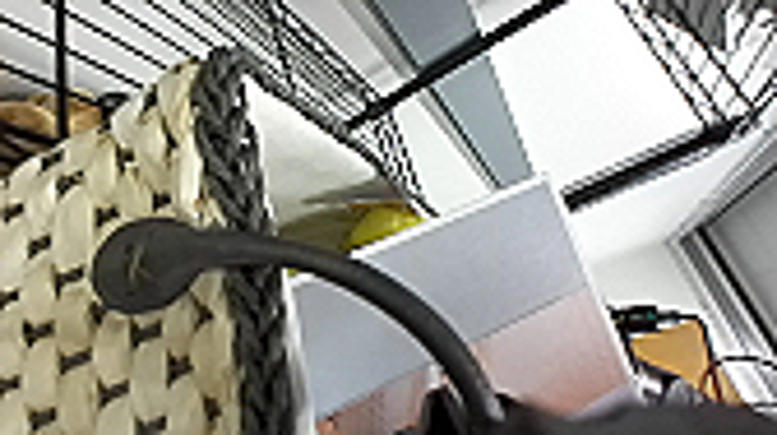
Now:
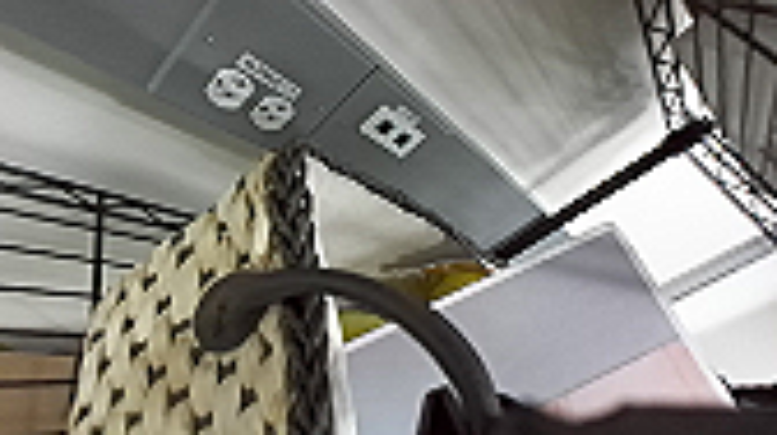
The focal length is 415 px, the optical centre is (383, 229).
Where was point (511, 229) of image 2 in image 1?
[443, 46]
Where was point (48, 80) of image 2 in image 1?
out of view
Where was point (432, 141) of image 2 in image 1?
out of view
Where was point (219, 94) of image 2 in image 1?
out of view
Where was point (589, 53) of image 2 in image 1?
out of view
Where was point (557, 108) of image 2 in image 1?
out of view
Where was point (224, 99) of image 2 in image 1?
out of view
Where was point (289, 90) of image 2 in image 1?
out of view
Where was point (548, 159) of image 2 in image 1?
out of view
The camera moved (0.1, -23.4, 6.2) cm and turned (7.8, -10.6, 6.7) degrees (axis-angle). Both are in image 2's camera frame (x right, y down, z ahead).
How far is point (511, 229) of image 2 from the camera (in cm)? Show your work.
In image 1: (443, 46)
Lens distortion: small
With the camera's turn undone = (443, 46) rotated by (-7.8, 10.6, -6.7) degrees = (500, 94)
Disparity in y = 94 − 229 = -135 px
Pixels from centre = 94 − 229 = -135 px
Depth = (focal length × move down − pixels from centre × move ahead) ÷ disparity = (415 × (-23.4) − (-135) × 6.2) ÷ (-135) = (-9711 − (-837)) ÷ (-135) = -8874 ÷ (-135) = 65.7 cm
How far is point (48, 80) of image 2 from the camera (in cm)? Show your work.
In image 1: out of view, so can't triangulate
Estimated depth ≈ 31.1 cm
